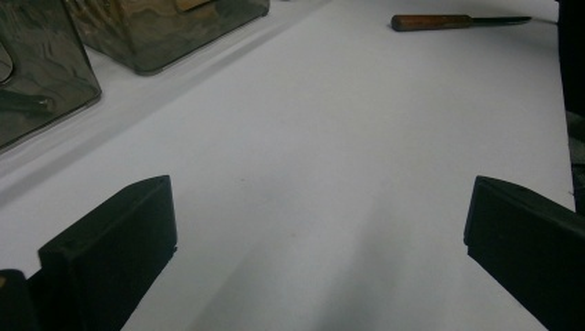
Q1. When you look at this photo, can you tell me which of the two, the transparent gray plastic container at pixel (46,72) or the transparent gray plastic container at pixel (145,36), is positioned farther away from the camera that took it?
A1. the transparent gray plastic container at pixel (145,36)

